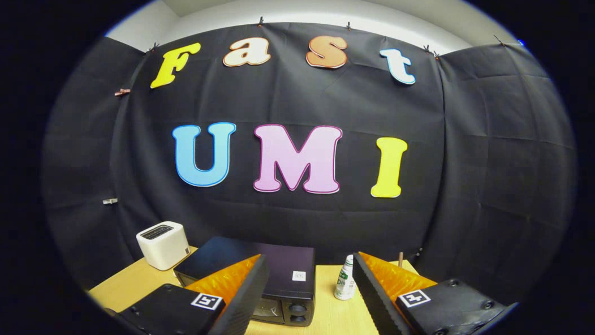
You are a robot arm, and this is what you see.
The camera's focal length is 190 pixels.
From the viewpoint of this photo, the white toaster-like appliance at (163, 244) is 46.7 cm away.
Of the black toaster oven at (276, 276) and the small plastic bottle at (345, 279), nearest the camera position is the black toaster oven.
Measured point to point, the black toaster oven at (276, 276) and the small plastic bottle at (345, 279) are 20.1 cm apart.
Going straight from the white toaster-like appliance at (163, 244) to pixel (367, 121) covers 98.2 cm.
Pixel (383, 63) and pixel (323, 146) are 60.0 cm apart.
As far as I can tell, pixel (218, 56) is 70.5 cm from the camera.
Going straight from pixel (229, 206) to pixel (218, 56) covers 84.4 cm.
